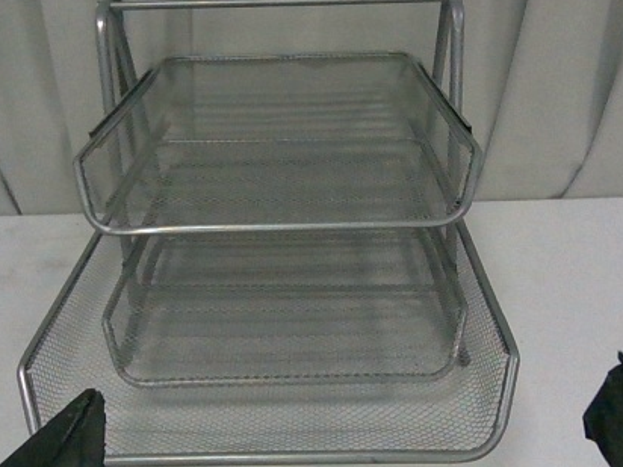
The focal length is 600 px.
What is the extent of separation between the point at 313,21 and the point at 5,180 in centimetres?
40.5

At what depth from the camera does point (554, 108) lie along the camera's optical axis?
2.248 ft

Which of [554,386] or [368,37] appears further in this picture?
[368,37]

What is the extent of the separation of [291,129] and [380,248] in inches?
6.68

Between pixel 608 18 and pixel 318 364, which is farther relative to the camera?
pixel 608 18

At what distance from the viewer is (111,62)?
0.503 m

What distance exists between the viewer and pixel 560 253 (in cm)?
65.0

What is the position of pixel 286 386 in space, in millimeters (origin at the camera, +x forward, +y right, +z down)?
(475, -20, 122)

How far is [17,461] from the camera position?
3.00 inches

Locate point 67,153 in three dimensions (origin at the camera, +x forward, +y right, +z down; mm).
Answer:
(684, -282, -93)

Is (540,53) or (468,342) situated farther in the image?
(540,53)

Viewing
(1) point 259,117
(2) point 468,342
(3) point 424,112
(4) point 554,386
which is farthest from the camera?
(1) point 259,117

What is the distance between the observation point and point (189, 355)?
50.6 centimetres

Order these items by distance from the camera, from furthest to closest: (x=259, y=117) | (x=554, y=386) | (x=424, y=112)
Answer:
(x=259, y=117) → (x=424, y=112) → (x=554, y=386)

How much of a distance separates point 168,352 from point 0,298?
20.5 centimetres

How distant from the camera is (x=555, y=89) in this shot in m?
0.673

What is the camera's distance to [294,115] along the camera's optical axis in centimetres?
68.2

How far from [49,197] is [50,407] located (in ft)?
1.526

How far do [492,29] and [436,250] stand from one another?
291mm

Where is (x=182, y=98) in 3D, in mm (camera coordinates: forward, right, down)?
(658, -142, -147)

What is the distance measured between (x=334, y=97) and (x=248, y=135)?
0.348 ft

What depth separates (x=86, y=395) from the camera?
9.4 cm

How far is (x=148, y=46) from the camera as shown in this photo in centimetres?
62.5
